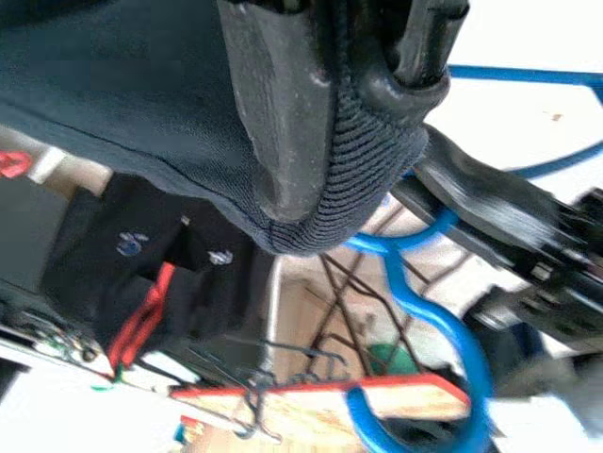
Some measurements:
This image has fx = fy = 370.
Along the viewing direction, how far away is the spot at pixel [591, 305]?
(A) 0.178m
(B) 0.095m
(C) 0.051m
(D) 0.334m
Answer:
(A)
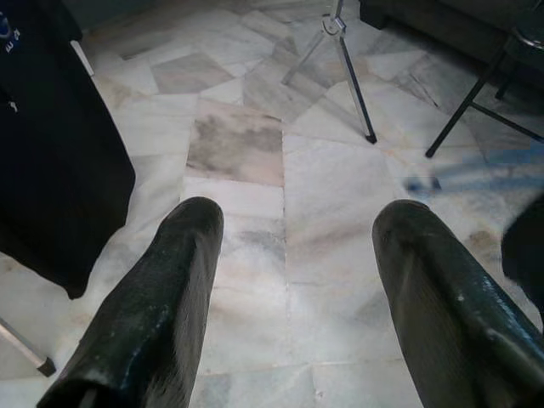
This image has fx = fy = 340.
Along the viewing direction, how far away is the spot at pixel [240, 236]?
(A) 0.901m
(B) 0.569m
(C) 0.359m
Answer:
(A)
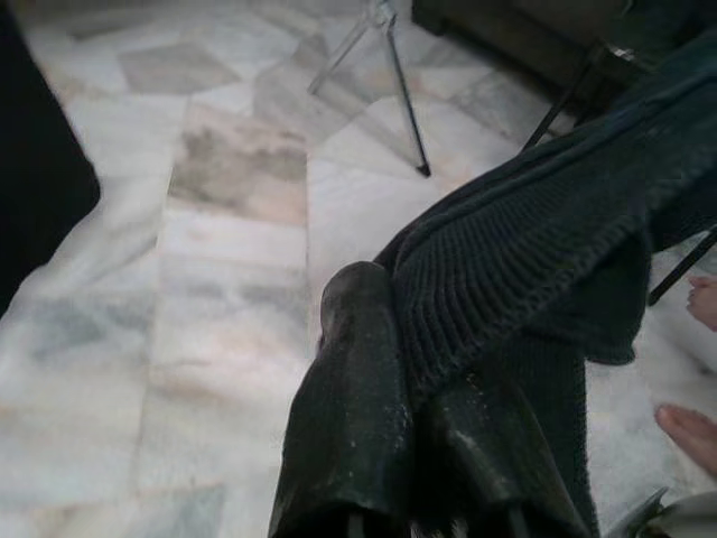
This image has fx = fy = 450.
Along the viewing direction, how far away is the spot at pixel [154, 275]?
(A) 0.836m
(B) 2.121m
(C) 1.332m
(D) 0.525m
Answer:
(A)
